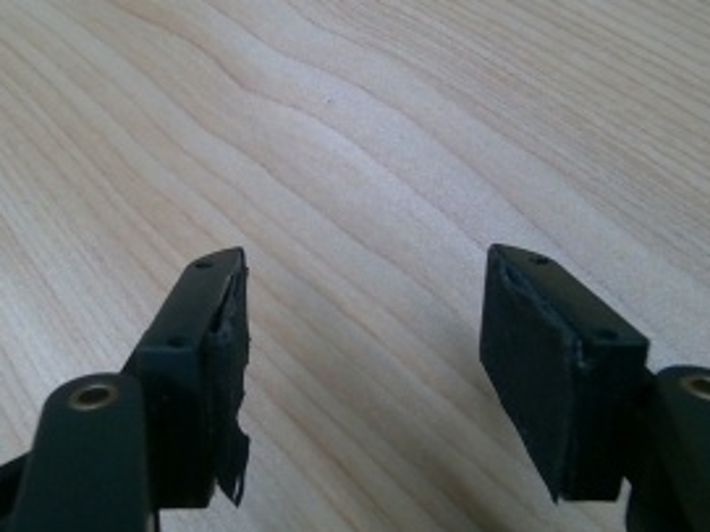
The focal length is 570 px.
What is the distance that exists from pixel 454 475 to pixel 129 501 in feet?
0.244

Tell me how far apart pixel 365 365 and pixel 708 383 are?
6.4 cm

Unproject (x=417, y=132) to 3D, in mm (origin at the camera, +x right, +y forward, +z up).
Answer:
(15, 139, 33)

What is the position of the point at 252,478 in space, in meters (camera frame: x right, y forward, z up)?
(-0.020, 0.113, -0.042)

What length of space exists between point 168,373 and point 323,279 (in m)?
0.062

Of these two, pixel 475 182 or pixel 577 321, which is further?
pixel 475 182

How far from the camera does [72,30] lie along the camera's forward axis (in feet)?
0.529

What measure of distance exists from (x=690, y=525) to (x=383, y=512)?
6.2 centimetres

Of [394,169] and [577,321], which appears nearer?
[577,321]

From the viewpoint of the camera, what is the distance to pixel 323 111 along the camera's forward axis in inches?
5.64

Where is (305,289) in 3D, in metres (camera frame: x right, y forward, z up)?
(-0.011, 0.126, -0.005)

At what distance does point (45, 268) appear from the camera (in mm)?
133

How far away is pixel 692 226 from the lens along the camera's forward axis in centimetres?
12.6

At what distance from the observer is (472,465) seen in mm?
111

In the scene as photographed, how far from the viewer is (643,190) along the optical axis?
0.425ft

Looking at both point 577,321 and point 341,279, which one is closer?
point 577,321

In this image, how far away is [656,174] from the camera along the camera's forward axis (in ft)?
0.429

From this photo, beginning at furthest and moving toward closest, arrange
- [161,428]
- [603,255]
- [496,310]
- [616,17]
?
[616,17], [603,255], [496,310], [161,428]

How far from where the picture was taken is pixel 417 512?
109 millimetres

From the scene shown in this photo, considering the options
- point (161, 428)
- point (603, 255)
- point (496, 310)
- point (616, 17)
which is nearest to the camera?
point (161, 428)

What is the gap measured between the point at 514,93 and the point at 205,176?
0.079 m

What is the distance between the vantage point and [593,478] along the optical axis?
0.074 metres

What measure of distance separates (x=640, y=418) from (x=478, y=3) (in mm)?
121
